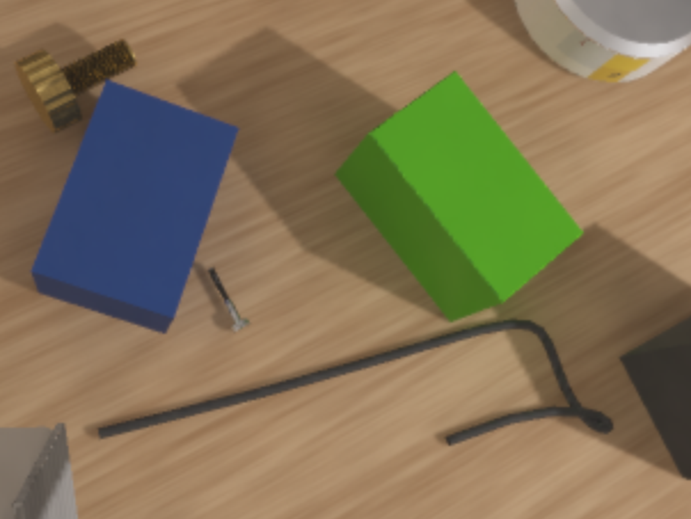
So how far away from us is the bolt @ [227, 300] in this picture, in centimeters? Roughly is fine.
Roughly 34 centimetres

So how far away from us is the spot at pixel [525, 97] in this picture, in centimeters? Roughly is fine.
Roughly 40 centimetres

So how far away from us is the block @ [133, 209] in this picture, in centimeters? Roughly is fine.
Roughly 30 centimetres

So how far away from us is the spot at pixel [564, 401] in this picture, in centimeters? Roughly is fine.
Roughly 37 centimetres

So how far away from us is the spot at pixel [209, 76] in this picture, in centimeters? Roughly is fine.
Roughly 36 centimetres

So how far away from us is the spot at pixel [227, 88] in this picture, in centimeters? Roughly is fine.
Roughly 36 centimetres

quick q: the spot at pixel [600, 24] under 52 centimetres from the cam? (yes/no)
Yes

